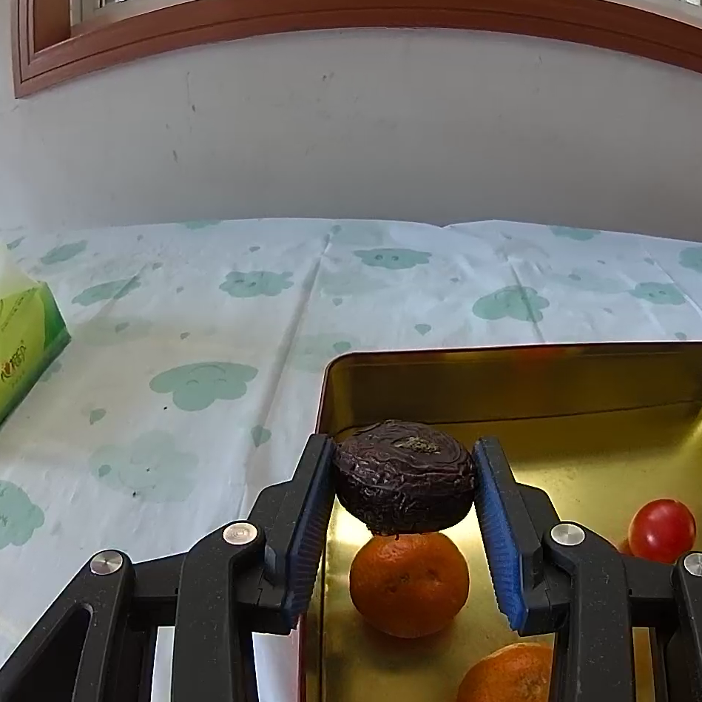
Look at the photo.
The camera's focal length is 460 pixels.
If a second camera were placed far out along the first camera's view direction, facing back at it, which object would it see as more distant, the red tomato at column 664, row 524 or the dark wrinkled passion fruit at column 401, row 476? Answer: the dark wrinkled passion fruit
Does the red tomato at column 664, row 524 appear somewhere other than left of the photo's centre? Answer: yes
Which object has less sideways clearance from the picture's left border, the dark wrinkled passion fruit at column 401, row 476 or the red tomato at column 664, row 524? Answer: the dark wrinkled passion fruit
